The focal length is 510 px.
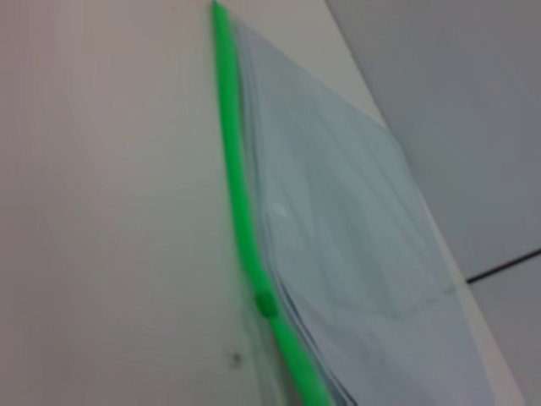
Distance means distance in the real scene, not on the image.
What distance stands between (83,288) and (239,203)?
95 millimetres

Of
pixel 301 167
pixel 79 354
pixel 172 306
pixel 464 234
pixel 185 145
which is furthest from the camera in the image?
pixel 464 234

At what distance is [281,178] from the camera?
0.935 ft

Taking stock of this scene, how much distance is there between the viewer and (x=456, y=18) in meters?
0.466

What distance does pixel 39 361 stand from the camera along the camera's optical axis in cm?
14.2

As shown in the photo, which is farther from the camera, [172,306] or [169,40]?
[169,40]

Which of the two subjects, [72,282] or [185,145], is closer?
[72,282]

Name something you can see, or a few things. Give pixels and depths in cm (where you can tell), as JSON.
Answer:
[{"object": "zipper", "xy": [241, 211], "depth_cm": 24.0}, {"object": "bag", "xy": [355, 254]}]

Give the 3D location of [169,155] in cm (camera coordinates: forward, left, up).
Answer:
(22.4, 4.7, 2.1)

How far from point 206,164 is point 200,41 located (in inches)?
3.56

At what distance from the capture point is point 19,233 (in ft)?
0.509

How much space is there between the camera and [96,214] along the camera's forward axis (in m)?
0.180

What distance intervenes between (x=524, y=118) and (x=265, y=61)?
9.01 inches

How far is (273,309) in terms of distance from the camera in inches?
8.71

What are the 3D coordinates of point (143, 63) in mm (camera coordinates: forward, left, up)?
(241, 62, 66)

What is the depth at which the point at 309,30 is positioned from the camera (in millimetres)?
457

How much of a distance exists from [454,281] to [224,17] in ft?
0.913

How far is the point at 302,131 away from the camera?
335 millimetres
